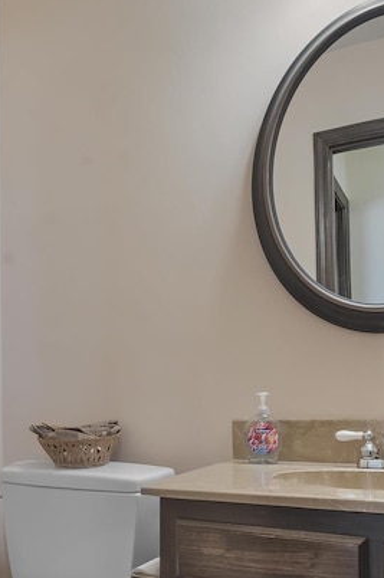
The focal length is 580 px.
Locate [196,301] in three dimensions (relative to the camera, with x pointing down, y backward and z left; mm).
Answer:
(49, -1699, -7)

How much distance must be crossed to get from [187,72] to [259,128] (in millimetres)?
302

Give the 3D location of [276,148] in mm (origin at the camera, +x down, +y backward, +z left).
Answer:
(-340, -1681, -210)

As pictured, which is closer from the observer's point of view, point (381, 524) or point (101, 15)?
point (381, 524)

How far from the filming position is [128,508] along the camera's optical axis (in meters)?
1.36

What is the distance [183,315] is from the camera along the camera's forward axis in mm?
1707

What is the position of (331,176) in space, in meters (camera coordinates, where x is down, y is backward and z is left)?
(-0.26, -1.62, -0.34)

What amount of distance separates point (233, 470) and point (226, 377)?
34 centimetres

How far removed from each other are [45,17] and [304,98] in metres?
0.99

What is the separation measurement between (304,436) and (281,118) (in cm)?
82

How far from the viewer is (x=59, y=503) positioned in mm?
1417

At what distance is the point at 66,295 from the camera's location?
188 centimetres

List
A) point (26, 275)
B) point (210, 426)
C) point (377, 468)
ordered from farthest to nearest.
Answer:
point (26, 275) > point (210, 426) > point (377, 468)

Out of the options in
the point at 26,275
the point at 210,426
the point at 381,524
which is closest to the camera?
the point at 381,524

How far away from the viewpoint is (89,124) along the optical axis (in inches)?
77.6

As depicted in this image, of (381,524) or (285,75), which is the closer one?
(381,524)

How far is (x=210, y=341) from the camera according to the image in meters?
1.66

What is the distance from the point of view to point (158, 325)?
5.67ft

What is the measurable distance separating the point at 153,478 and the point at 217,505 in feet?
1.48

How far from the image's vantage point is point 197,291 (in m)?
1.70

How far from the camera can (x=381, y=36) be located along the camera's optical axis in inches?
64.8

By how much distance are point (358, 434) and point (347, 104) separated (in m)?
0.82

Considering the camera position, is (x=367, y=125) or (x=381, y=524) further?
(x=367, y=125)
